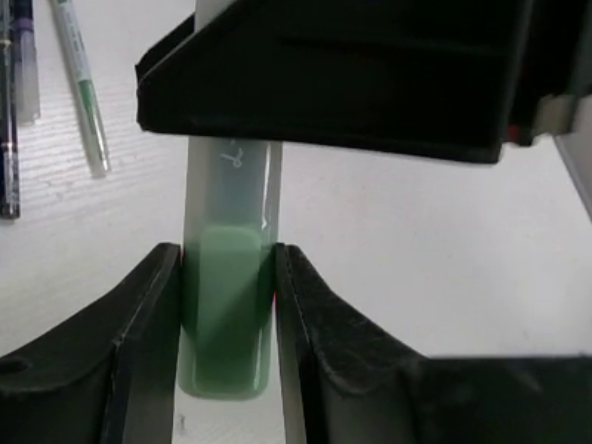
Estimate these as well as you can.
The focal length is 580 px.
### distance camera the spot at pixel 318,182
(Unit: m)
approx. 0.414 meters

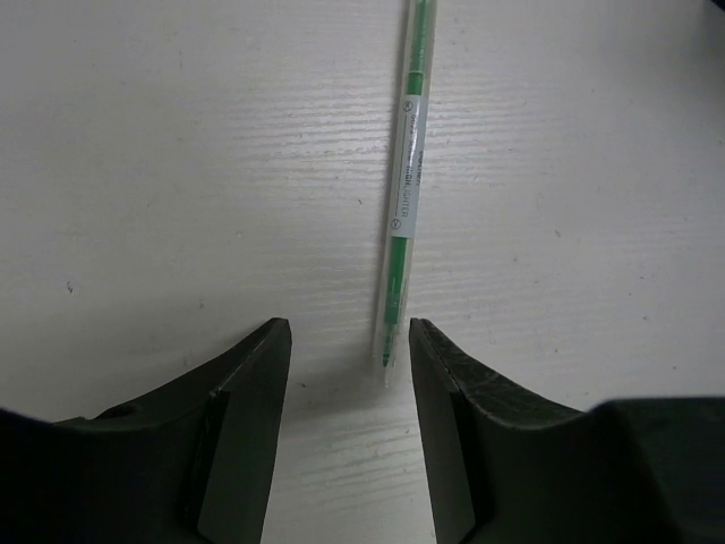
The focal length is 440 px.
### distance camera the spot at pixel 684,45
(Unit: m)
approx. 0.182 meters

